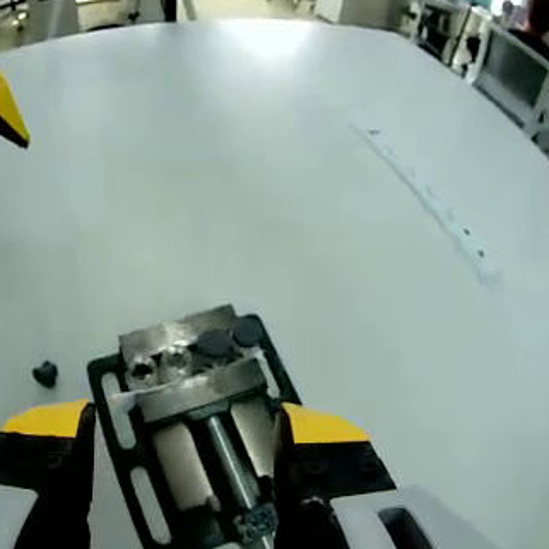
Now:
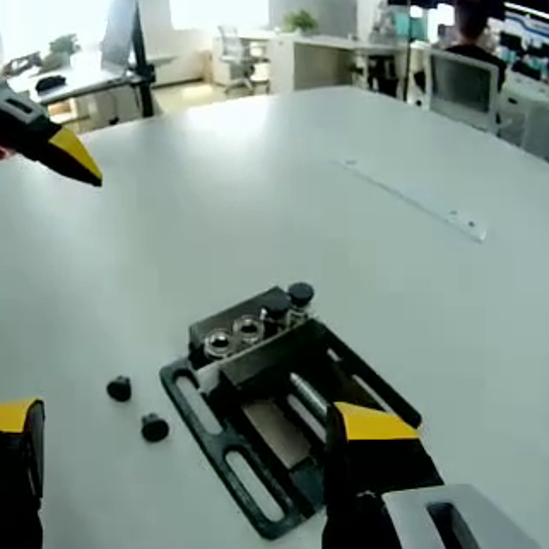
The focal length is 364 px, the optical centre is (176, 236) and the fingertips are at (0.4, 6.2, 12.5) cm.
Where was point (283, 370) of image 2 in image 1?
[204, 412]
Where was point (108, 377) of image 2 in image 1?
[36, 360]
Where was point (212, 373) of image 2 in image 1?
[129, 400]
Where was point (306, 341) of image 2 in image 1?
[238, 387]
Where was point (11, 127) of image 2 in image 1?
out of view
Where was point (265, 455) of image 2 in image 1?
[164, 491]
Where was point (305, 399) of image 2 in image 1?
[221, 444]
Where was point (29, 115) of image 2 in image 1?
out of view
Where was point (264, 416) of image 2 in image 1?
[172, 454]
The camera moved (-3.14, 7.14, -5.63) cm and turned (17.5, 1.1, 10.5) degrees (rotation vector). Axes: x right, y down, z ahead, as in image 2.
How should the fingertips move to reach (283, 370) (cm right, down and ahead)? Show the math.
Same point in image 1: (204, 412)
Lens distortion: large, but it mostly cancels out here
Corrected for the turn = (204, 412) rotated by (-17.5, -1.1, -10.5) degrees = (253, 567)
Parallax in y = 567 − 370 = 197 px
Pixels from centre = 567 − 236 = 331 px
Depth = (focal length × move down − pixels from centre × move ahead) ÷ parallax = (364 × 7.14 − 331 × (-5.63)) ÷ 197 = (2598.96 − (-1863.53)) ÷ 197 = 4462.49 ÷ 197 = 22.7 cm
Right of the camera ≈ 7.2 cm
Down from the camera ≈ 9.0 cm
From the fingertips = (right, down, depth) − fingertips = (7.2, 9.0, 22.7) − (0.4, 6.2, 12.5) = (6.8, 2.8, 10.2) cm
Between the fingers? no
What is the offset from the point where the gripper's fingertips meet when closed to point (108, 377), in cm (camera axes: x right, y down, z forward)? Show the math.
Same point in image 1: (36, 360)
Lens distortion: large, but it mostly cancels out here
Corrected for the turn = (36, 360) rotated by (-17.5, -1.1, -10.5) degrees = (42, 536)
Parallax in y = 536 − 377 = 159 px
Pixels from centre = 536 − 236 = 300 px
Depth = (focal length × move down − pixels from centre × move ahead) ÷ parallax = (364 × 7.14 − 300 × (-5.63)) ÷ 159 = (2598.96 − (-1689)) ÷ 159 = 4287.96 ÷ 159 = 27.0 cm
Right of the camera ≈ -5.4 cm
Down from the camera ≈ 11.1 cm
From the fingertips = (right, down, depth) − fingertips = (-5.4, 11.1, 27.0) − (0.4, 6.2, 12.5) = (-5.8, 4.9, 14.5) cm
Between the fingers? no
